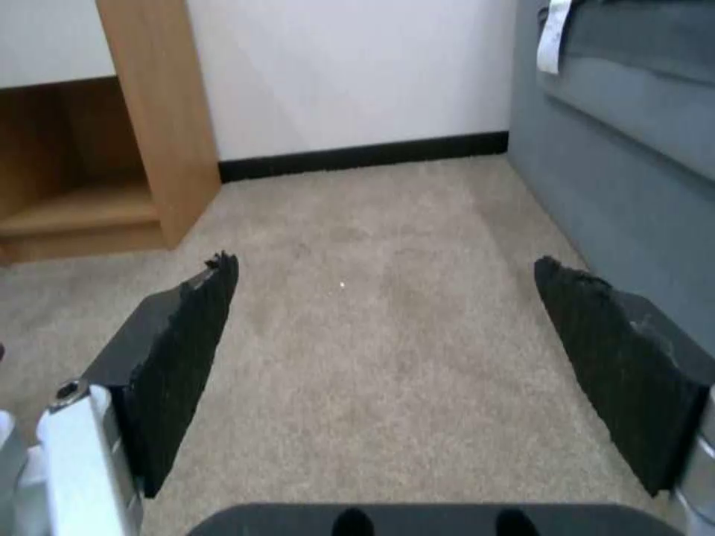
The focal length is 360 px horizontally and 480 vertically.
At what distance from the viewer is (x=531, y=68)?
0.79 metres

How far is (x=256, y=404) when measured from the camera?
46.6 centimetres

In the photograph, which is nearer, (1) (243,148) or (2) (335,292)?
(2) (335,292)

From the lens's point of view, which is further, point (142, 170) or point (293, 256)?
point (142, 170)

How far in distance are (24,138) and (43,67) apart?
31.9 cm

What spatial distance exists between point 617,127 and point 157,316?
57.7 centimetres

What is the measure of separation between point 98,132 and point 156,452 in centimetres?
122.1

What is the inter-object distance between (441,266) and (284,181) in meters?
0.55

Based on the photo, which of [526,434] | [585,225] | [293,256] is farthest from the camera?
[293,256]

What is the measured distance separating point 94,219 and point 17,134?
0.29 meters

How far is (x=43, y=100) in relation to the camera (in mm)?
931

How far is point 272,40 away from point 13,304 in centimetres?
70.9

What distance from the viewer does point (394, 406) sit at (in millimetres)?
442

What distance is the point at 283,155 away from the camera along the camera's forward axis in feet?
3.44

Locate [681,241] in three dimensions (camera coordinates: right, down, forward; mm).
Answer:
(352, -23, 395)

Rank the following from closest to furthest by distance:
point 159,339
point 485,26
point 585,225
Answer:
1. point 159,339
2. point 585,225
3. point 485,26

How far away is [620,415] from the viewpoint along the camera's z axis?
0.09 meters

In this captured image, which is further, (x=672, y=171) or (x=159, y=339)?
(x=672, y=171)

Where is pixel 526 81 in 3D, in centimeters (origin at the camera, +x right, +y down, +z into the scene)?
(38.1, -32.3, 82.5)

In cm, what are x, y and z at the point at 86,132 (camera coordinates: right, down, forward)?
(-77.0, -29.4, 102.3)

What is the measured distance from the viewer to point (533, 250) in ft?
2.16

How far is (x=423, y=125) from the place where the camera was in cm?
101.4

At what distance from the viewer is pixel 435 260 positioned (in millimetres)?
667
